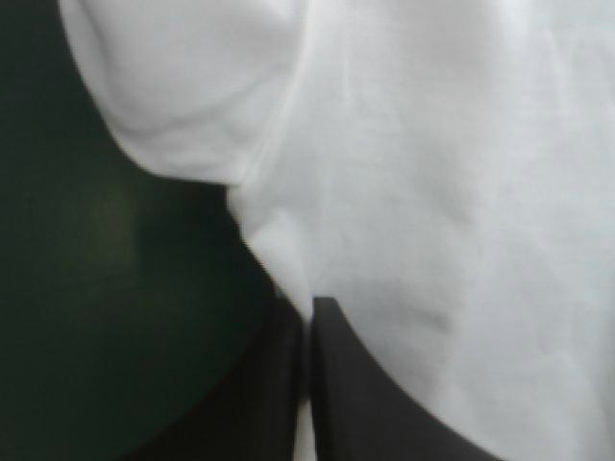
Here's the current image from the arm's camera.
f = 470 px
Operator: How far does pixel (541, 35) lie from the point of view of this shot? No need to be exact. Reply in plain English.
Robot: 0.12 m from the camera.
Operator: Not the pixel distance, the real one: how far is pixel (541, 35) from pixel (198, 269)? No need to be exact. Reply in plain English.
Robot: Approximately 0.11 m.
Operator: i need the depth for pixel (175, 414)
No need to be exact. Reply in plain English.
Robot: 0.14 m, roughly.
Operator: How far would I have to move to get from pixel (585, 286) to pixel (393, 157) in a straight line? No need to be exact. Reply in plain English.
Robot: roughly 0.06 m
